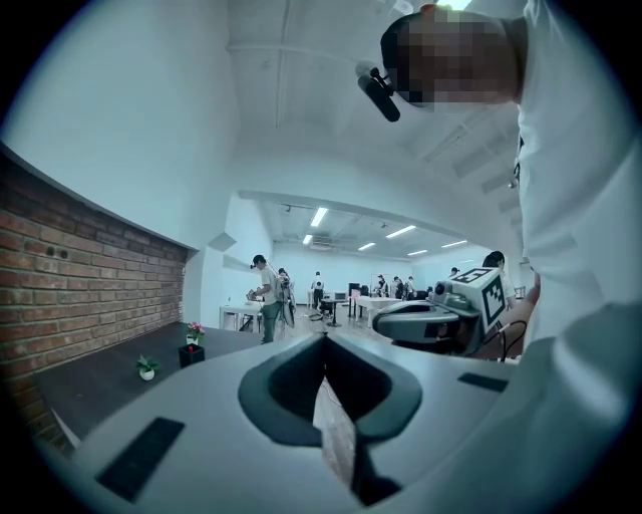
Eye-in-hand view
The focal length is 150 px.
Operator: Distance, the surface at column 417, row 188 to the surface at column 236, row 180 (meters)? No need to be exact.
Robot: 2.5m
Operator: In terms of distance to the camera, which is greater: the surface at column 417, row 188 or the surface at column 236, row 180?
Robot: the surface at column 417, row 188
Operator: Would the surface at column 334, row 137 be farther from the viewpoint than the surface at column 371, row 258?
Robot: no
Operator: Quick one: depth of the surface at column 404, row 130 (meters)? No need to be exact.
Robot: 1.7m
Operator: Find the distance between the surface at column 329, row 314 and the surface at column 440, row 169. Use meters. No need to be exact.
Robot: 4.6m
Operator: Can you tell how far the surface at column 329, row 314 is from the camera (meters)? No need to be exact.
Robot: 4.4m
Operator: Is the surface at column 440, row 169 more than 1.2m from where the picture was taken?
Robot: yes
Operator: Let me check the distance from the surface at column 404, row 130 to the surface at column 371, row 258. Use meters. No need to be exact.
Robot: 3.9m
